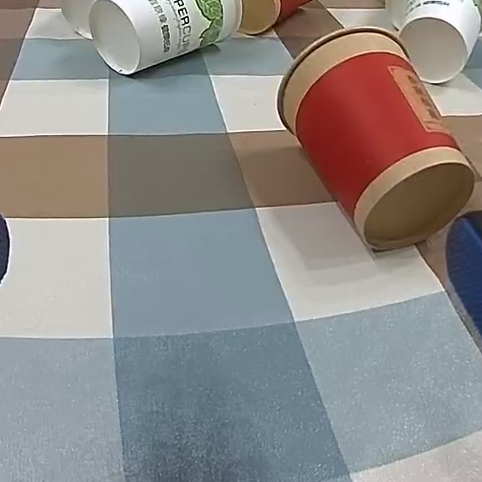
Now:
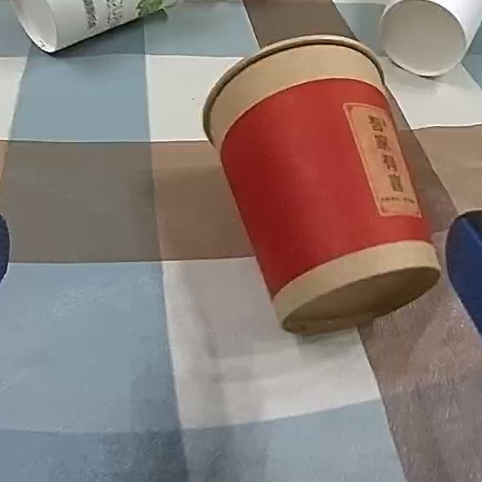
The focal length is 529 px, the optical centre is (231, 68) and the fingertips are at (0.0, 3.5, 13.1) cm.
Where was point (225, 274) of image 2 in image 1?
[308, 214]
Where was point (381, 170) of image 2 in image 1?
[421, 106]
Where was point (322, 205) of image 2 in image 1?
[381, 131]
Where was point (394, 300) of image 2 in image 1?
[441, 217]
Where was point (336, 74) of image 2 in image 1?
[379, 49]
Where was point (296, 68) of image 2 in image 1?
[349, 48]
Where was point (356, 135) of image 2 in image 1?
[400, 84]
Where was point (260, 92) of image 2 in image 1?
[324, 65]
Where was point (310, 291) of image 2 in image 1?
[381, 193]
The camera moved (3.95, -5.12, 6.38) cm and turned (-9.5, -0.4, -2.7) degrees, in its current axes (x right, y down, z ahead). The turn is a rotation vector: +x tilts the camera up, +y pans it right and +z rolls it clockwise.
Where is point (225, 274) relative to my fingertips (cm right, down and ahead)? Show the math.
In image 1: (308, 214)
Lens distortion: large, but it has little effect on this depth
Corrected for the turn = (308, 214) rotated by (9.5, 0.4, 2.7) degrees = (305, 126)
Parallax in y = 126 - 274 = -148 px
Pixels from centre = 126 - 68 = 58 px
Depth = (focal length · move down - pixels from centre · move ahead) / parallax = (529 · (-5.12) - 58 · 6.38) / (-148) = (-2708.48 - 370.04) / (-148) = -3078.52 / (-148) = 20.8 cm
Right of the camera ≈ -0.2 cm
Down from the camera ≈ 8.5 cm
Offset = (right, down, depth) - fingertips = (-0.2, 8.5, 20.8) - (0.0, 3.5, 13.1) = (-0.2, 5.0, 7.7) cm
If I closed now, would that point be between the fingertips? no
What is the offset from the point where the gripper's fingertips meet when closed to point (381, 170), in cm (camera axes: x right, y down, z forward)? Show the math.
In image 1: (421, 106)
Lens distortion: small
Corrected for the turn = (421, 106) rotated by (9.5, 0.4, 2.7) degrees = (425, 27)
Parallax in y = 27 - 170 = -143 px
Pixels from centre = 27 - 68 = -41 px
Depth = (focal length · move down - pixels from centre · move ahead) / parallax = (529 · (-5.12) - (-41) · 6.38) / (-143) = (-2708.48 - (-261.58)) / (-143) = -2446.9 / (-143) = 17.1 cm
Right of the camera ≈ 5.1 cm
Down from the camera ≈ 3.4 cm
Offset = (right, down, depth) - fingertips = (5.1, 3.4, 17.1) - (0.0, 3.5, 13.1) = (5.1, -0.1, 4.0) cm
If I closed now, would that point be between the fingertips? no
